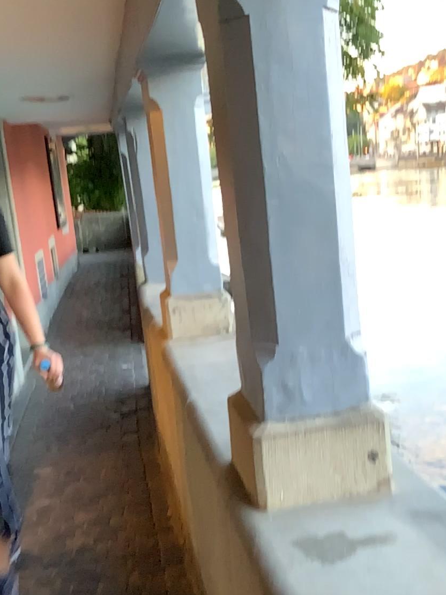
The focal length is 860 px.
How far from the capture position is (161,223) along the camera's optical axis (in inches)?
147

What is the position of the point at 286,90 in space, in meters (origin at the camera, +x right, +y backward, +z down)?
(0.12, -1.63, -0.38)

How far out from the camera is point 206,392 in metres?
2.65

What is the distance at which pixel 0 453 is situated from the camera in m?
2.86

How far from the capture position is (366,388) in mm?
1942

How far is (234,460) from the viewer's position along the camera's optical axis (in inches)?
76.4

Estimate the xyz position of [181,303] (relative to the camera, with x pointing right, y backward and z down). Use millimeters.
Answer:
(-177, -3710, 29)

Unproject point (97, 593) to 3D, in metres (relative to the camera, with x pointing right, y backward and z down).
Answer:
(-0.44, -2.93, 1.03)

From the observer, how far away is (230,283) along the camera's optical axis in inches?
71.7

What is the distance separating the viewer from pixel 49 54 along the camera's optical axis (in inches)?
172

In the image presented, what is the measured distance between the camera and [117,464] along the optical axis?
4309 millimetres

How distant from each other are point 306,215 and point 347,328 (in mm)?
243

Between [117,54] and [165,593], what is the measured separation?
2.77m

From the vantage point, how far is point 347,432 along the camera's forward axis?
1.70 m
